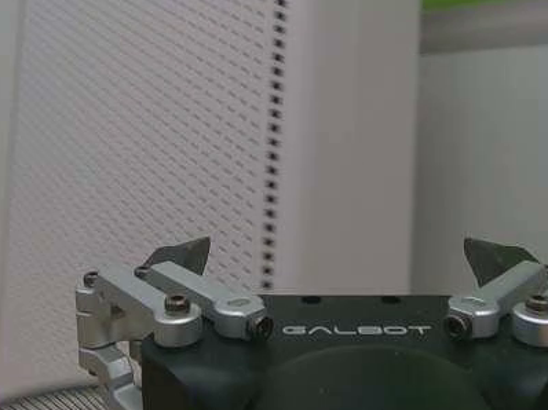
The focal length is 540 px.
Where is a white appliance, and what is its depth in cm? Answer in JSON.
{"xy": [218, 58], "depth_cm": 57.7}
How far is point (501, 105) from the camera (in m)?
0.920
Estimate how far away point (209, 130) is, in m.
0.576
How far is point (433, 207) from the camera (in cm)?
98.2
